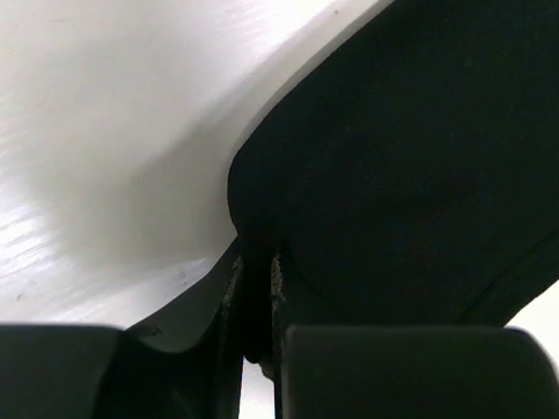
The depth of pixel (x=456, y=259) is 20 cm.
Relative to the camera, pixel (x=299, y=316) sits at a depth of 8 cm.
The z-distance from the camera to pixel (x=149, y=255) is 14 cm.
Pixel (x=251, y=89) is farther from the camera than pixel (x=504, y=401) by 10 cm.
